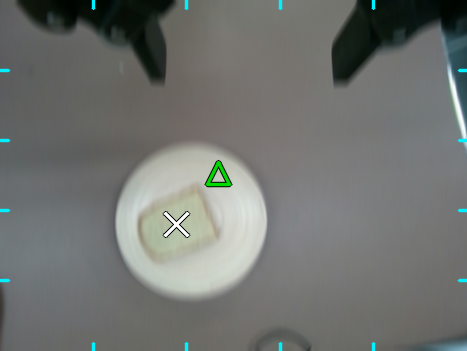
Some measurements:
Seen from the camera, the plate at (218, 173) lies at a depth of 616 mm.
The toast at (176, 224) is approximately 146 mm in width.
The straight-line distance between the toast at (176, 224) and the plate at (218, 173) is 139 mm.
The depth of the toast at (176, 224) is 577 mm.
